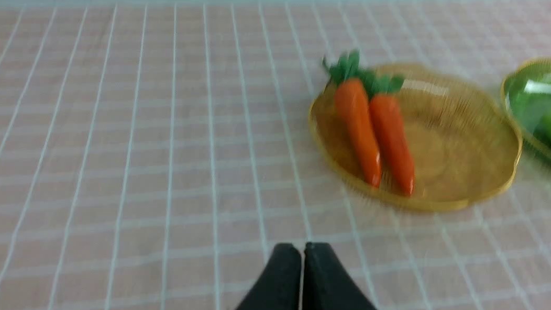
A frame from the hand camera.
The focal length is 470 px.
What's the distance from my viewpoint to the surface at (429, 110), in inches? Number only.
17.7
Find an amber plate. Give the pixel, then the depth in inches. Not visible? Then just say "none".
(459, 148), 16.2in
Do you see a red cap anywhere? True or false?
false
